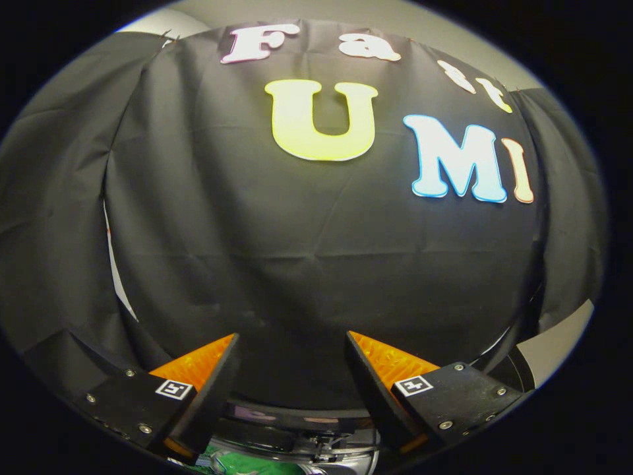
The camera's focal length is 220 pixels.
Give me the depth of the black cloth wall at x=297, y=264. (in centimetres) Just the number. 53.8
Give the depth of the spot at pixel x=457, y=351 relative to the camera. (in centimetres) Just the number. 61.7
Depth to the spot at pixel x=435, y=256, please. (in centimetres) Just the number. 56.3
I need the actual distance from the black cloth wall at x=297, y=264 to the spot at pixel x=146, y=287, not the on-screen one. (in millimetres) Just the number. 429
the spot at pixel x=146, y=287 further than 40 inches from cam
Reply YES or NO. NO
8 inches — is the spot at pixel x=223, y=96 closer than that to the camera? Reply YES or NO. NO
